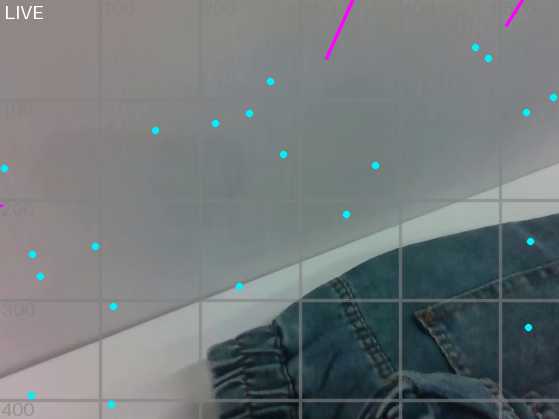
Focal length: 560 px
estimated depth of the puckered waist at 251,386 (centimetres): 32.8
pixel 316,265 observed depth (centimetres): 40.2
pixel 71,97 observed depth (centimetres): 23.2
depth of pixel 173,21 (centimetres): 22.9
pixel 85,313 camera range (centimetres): 32.8
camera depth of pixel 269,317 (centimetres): 37.2
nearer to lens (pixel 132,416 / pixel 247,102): pixel 247,102
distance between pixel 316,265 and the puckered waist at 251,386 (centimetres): 10.7
